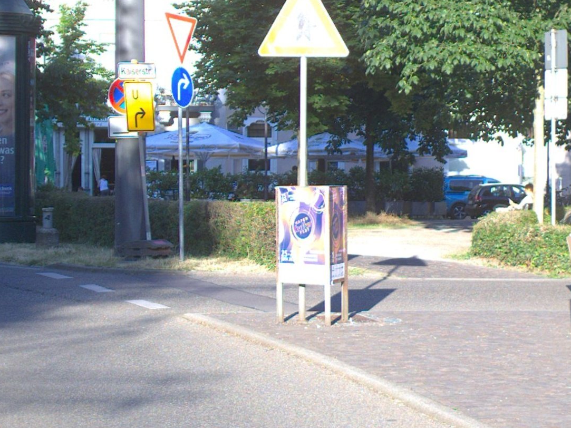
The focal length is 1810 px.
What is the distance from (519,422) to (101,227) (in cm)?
2324

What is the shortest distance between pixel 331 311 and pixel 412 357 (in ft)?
16.4

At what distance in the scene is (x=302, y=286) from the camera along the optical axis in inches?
940

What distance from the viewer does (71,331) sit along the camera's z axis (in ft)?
57.8

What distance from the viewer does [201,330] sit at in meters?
17.4

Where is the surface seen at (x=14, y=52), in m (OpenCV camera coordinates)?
(-5.14, -3.04, 34.34)

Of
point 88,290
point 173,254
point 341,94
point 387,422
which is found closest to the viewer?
point 387,422

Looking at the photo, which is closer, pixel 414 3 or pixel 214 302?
pixel 214 302

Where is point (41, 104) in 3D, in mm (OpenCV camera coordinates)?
(-4675, -2084, 34634)

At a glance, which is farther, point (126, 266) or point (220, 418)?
point (126, 266)

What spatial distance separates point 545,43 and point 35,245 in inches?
413

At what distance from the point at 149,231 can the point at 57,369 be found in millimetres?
13383

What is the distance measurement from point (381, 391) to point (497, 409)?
1.19m

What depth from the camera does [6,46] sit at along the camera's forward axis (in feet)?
112

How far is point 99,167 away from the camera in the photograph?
76254 millimetres

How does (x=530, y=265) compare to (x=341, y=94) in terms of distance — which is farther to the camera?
(x=341, y=94)

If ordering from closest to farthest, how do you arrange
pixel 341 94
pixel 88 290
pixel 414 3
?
pixel 88 290, pixel 414 3, pixel 341 94

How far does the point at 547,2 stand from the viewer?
33.2 meters

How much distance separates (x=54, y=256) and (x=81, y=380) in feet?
54.2

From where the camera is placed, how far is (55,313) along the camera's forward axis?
19.8 meters

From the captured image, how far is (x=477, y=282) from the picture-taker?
24.9m

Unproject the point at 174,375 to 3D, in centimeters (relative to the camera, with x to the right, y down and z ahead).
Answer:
(-84, 122, 1380)

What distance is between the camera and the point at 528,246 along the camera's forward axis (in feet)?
87.9
